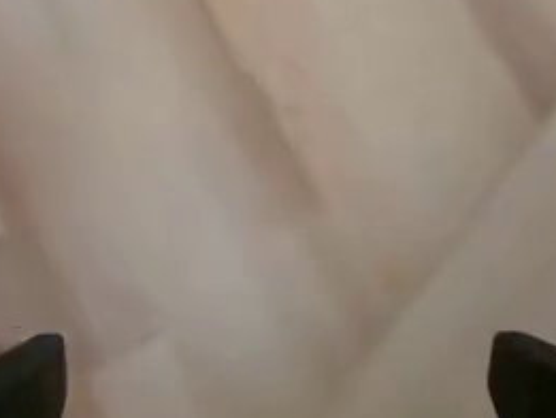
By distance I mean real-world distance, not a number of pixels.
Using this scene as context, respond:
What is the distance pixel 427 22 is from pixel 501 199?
0.192 metres

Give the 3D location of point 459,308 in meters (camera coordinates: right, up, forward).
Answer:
(0.044, -0.025, 0.173)

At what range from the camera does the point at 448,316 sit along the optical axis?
17.2 centimetres

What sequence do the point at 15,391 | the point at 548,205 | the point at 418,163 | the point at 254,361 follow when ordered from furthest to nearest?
the point at 418,163, the point at 254,361, the point at 548,205, the point at 15,391

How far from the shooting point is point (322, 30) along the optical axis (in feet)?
1.141

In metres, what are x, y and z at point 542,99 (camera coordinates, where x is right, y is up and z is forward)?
(0.124, 0.051, 0.340)

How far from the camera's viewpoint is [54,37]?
34.7 centimetres

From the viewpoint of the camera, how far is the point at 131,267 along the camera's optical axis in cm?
32.2

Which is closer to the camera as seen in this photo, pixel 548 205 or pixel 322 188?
pixel 548 205

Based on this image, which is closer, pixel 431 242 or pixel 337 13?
pixel 431 242

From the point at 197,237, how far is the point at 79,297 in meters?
0.062

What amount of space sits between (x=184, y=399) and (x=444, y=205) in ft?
0.491

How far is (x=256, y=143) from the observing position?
335 millimetres

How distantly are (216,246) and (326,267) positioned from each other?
5.3cm

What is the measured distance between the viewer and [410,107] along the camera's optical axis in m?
0.339

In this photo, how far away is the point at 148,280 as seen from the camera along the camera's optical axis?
320mm

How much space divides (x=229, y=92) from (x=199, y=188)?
50 millimetres

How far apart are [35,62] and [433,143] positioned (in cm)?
20.1

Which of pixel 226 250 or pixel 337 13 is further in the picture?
pixel 337 13

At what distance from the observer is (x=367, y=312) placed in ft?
1.043

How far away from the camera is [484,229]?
0.581ft

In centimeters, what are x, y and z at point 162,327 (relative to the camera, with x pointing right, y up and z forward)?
(-5.4, -5.5, 31.6)

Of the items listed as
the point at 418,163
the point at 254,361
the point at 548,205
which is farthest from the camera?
the point at 418,163
